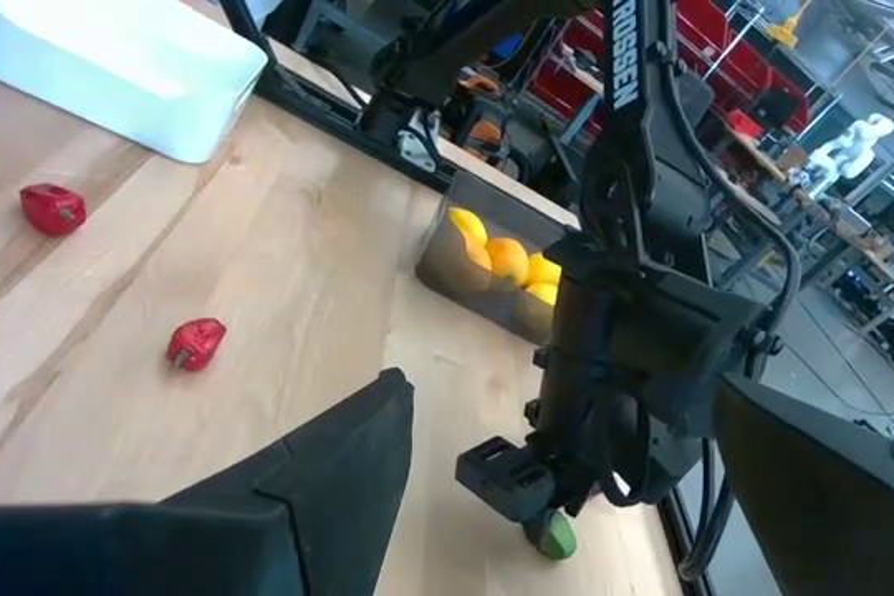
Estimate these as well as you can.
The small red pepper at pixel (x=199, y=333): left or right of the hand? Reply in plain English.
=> The small red pepper at pixel (x=199, y=333)? left.
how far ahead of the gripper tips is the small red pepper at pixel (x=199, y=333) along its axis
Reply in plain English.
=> 21.7 cm from the fingertips.
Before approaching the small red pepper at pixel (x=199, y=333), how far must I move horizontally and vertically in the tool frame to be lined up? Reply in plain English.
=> It's 21.3 cm left and 8.4 cm down.
